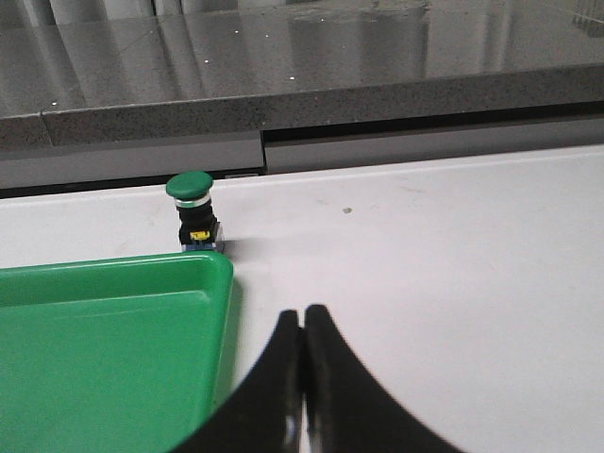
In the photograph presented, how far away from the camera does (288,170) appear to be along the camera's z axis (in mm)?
555

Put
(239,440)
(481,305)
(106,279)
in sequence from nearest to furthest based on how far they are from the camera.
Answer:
1. (239,440)
2. (481,305)
3. (106,279)

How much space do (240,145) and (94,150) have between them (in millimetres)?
164

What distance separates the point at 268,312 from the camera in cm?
35.2

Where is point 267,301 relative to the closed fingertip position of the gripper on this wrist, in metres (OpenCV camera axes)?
(-0.028, 0.035, 0.247)

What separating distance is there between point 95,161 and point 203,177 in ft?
0.730

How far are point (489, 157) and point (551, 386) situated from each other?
1.025ft

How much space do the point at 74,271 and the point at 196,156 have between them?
208 mm

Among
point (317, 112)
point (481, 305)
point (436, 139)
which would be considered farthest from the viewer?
point (436, 139)

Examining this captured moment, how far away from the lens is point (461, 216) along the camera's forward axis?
441 mm

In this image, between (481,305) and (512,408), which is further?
(481,305)

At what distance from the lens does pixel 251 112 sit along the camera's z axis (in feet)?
1.626

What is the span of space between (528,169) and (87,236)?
465 millimetres

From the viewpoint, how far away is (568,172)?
492 millimetres

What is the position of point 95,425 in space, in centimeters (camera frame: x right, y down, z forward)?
(-12.2, 12.6, 28.2)

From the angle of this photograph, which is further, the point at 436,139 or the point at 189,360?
the point at 436,139

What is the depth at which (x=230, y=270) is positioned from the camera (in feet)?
1.193

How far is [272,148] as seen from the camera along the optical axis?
540 millimetres

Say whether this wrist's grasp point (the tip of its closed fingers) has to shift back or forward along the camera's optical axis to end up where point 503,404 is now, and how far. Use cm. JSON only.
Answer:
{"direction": "forward", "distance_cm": 15.7}

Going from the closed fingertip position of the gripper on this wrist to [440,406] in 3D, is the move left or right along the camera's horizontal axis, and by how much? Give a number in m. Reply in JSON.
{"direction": "right", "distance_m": 0.080}

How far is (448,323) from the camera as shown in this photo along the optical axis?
33.0 cm

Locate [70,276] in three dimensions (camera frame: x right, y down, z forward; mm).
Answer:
(-184, 49, 377)

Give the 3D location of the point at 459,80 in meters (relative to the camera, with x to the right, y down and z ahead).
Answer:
(0.165, -0.139, 0.482)

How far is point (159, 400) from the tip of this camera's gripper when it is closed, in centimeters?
21.6

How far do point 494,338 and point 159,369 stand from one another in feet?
0.746

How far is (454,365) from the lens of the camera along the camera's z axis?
0.982 ft

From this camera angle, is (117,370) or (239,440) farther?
(117,370)
